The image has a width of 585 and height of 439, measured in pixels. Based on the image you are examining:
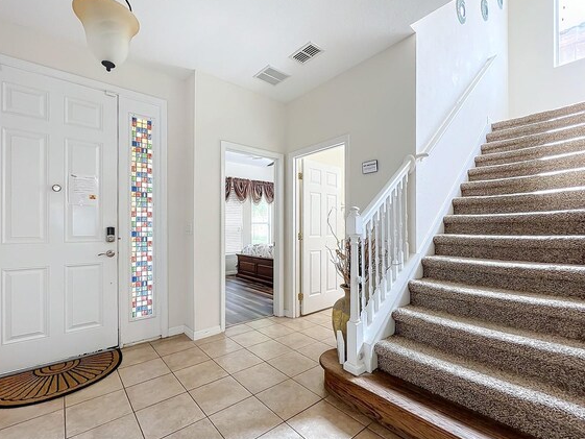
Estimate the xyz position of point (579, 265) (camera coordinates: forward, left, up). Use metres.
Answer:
(1.92, -1.86, -0.30)

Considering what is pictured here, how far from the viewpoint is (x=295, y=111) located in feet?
12.0

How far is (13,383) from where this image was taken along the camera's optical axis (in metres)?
2.06

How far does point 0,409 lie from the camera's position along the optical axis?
1.78m

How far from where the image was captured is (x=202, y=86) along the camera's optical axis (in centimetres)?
305

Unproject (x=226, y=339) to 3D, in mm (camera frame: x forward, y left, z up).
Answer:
(2945, 680, -1237)

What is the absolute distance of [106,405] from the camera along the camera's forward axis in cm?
185

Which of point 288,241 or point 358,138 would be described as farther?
point 288,241

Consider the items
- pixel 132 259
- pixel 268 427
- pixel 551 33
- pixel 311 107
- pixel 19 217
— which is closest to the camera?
pixel 268 427

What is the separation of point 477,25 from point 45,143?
4859 mm

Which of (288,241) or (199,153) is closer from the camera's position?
(199,153)

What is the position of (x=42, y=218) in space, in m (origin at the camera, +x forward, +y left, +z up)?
(2.32, 2.04, 0.01)

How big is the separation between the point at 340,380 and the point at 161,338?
1.95m

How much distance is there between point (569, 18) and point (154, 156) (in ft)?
20.2

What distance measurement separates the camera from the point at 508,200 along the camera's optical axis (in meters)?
2.60

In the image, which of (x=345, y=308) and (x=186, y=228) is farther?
(x=186, y=228)

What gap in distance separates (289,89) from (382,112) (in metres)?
1.24

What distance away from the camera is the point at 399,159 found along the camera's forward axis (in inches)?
102

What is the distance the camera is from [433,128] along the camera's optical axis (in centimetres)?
274

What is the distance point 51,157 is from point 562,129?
4.72 m

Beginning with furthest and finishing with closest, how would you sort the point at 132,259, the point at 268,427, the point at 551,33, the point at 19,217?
the point at 551,33
the point at 132,259
the point at 19,217
the point at 268,427

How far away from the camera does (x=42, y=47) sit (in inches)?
93.8

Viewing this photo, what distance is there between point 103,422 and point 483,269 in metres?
2.69
